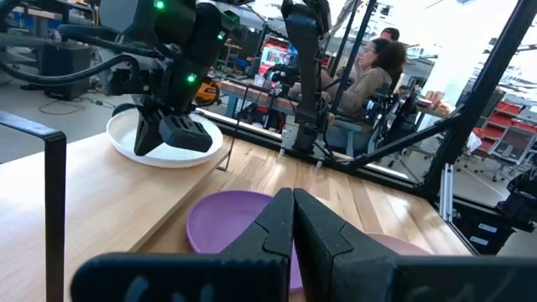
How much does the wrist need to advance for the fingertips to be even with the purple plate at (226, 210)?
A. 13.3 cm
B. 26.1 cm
B. 26.1 cm
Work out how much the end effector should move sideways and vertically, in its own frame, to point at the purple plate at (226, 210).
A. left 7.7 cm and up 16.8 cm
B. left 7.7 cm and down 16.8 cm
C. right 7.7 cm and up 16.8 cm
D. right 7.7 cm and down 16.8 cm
B. left 7.7 cm and down 16.8 cm
